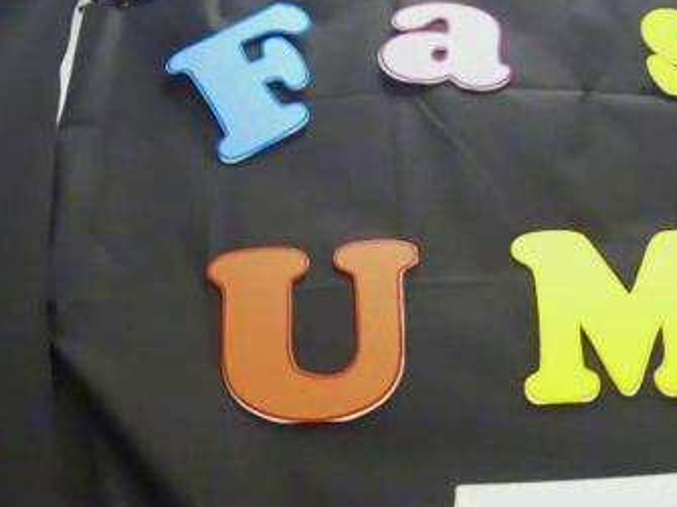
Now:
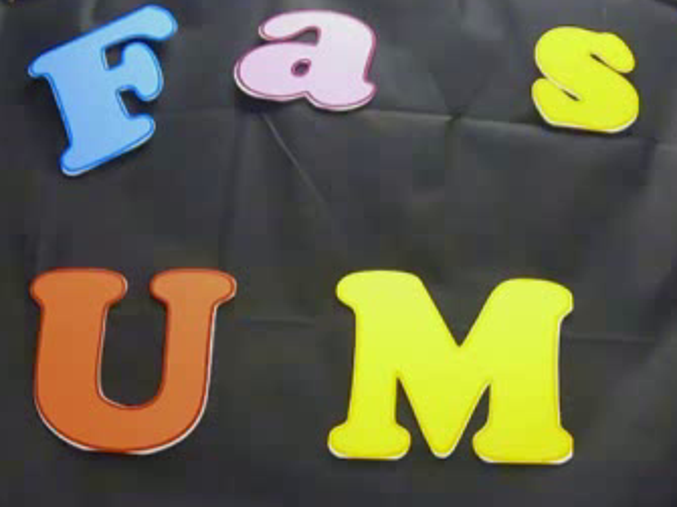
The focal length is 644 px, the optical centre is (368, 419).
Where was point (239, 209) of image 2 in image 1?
[406, 183]
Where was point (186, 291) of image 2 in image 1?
[371, 261]
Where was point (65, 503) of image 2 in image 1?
[266, 478]
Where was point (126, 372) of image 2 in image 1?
[318, 343]
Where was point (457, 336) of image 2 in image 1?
[626, 284]
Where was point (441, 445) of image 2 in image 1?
[627, 384]
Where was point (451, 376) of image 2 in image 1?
[626, 321]
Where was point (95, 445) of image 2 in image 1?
[294, 416]
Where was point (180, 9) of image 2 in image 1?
[308, 5]
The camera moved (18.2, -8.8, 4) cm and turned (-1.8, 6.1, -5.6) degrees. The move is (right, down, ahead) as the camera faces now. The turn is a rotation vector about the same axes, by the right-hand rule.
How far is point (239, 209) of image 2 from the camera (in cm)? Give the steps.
Same point in image 1: (406, 183)
Lens distortion: too large to triangulate
Estimated depth ≈ 84.4 cm
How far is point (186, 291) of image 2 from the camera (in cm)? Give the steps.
Same point in image 1: (371, 261)
Lens distortion: too large to triangulate
Estimated depth ≈ 83.7 cm
